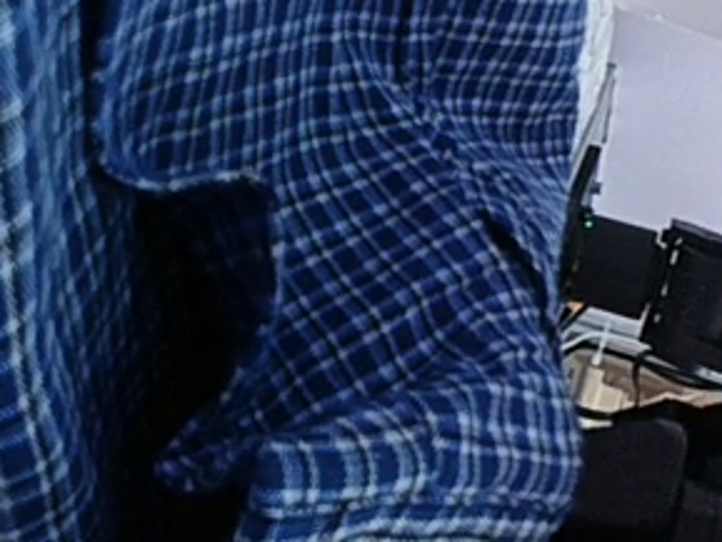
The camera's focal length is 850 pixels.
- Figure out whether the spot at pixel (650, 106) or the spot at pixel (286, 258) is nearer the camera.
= spot at pixel (286, 258)
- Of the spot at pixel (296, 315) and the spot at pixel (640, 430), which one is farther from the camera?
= spot at pixel (640, 430)
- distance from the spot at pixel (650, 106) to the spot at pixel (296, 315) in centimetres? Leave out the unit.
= 68.9
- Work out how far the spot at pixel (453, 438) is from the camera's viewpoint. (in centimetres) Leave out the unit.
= 9.5
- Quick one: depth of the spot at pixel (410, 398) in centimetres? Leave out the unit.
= 9.6
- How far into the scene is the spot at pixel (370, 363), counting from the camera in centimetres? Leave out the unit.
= 10.7
